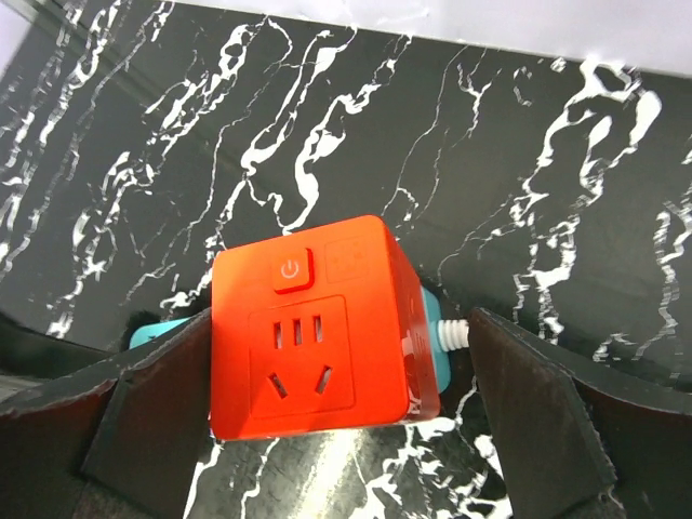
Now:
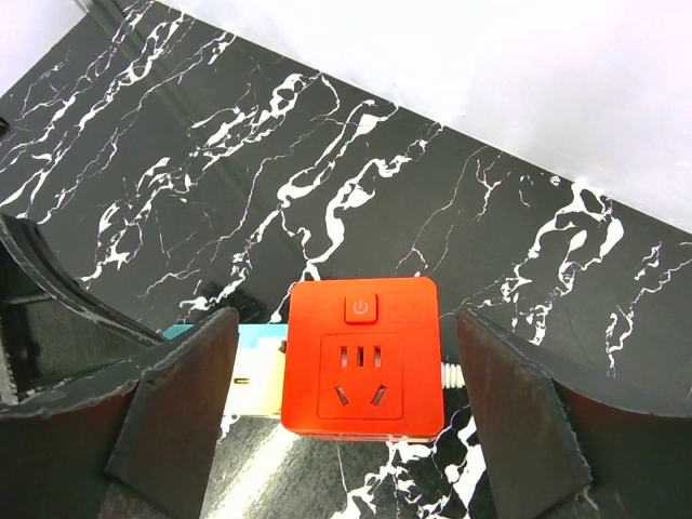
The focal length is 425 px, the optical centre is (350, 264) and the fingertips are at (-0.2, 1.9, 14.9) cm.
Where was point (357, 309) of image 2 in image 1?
[286, 273]
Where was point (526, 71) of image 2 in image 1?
out of view
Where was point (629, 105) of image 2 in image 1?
out of view
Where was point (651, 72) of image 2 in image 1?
out of view
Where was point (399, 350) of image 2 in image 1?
[343, 317]
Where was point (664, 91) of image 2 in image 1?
out of view
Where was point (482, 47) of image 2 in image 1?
out of view
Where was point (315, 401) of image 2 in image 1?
[247, 398]
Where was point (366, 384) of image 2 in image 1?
[306, 367]
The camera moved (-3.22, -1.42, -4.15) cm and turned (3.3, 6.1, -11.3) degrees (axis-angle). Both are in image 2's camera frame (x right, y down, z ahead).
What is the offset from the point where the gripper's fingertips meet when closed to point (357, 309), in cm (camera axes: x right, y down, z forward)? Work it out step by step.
Same point in image 1: (286, 273)
Lens distortion: small
Without the rotation = (286, 273) rotated by (-3.3, -6.1, 11.3) degrees = (236, 280)
Disparity in x = 236 - 357 = -121 px
Pixels from centre = 236 - 350 = -114 px
Depth = (focal length × move right - pixels from centre × move ahead) / disparity = (425 × (-3.22) - (-114) × (-4.15)) / (-121) = (-1368.5 - 473.1) / (-121) = -1841.6 / (-121) = 15.2 cm
Right of the camera = (x - centre x) × depth / focal length = (357 - 350) × 15.2 / 425 = 0.3 cm
Down from the camera = (y - centre y) × depth / focal length = (309 - 264) × 15.2 / 425 = 1.6 cm
Offset = (right, down, depth) - fingertips = (0.3, 1.6, 15.2) - (-0.2, 1.9, 14.9) = (0.5, -0.3, 0.3) cm
Between the fingers? yes
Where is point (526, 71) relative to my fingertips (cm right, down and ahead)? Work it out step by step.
Same point in image 1: out of view, so can't triangulate
Depth ≈ 21.8 cm
Right of the camera = (x - centre x) × depth / focal length = (526 - 350) × 21.8 / 425 = 9.0 cm
Down from the camera = (y - centre y) × depth / focal length = (71 - 264) × 21.8 / 425 = -9.9 cm
Offset = (right, down, depth) - fingertips = (9.0, -9.9, 21.8) - (-0.2, 1.9, 14.9) = (9.2, -11.8, 6.9) cm
Between the fingers? no
